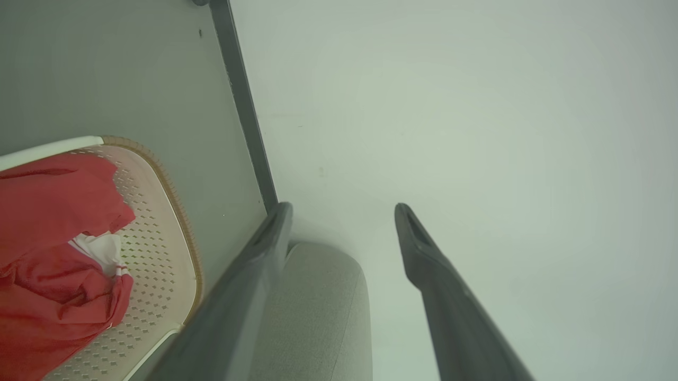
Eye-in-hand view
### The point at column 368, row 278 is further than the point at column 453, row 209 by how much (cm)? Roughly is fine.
21 centimetres

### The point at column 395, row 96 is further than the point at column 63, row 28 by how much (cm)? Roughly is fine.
26 centimetres

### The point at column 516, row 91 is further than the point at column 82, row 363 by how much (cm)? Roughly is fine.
21 centimetres

